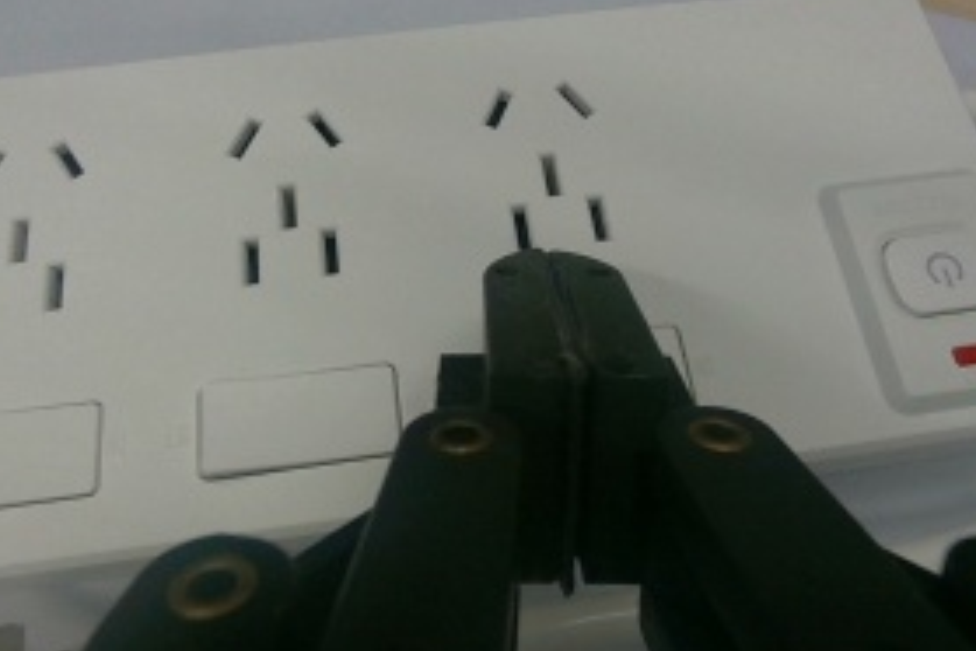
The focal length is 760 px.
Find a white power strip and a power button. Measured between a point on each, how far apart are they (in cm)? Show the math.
White power strip: at (110, 278), depth ≈ 12.1 cm
Power button: at (946, 278), depth ≈ 11.8 cm
Difference across the image ≈ 13.2 cm
Depth difference = 12.1 − 11.8 = 0.3 cm
Distance = √(difference across the image² + depth difference²) = √(13.2² + 0.3²) = 13.2 cm
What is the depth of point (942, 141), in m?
0.130
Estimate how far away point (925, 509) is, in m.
0.131
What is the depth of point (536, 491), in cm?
7.8
